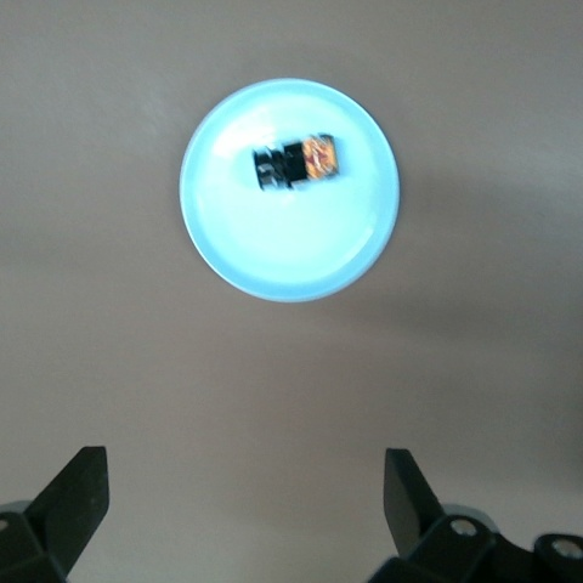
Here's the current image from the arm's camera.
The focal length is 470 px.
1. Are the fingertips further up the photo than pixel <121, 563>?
Yes
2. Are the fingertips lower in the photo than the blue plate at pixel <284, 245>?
Yes
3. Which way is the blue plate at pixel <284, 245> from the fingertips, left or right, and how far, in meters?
Right: 0.018 m
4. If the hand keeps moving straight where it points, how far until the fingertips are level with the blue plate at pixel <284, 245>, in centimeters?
27.2 cm
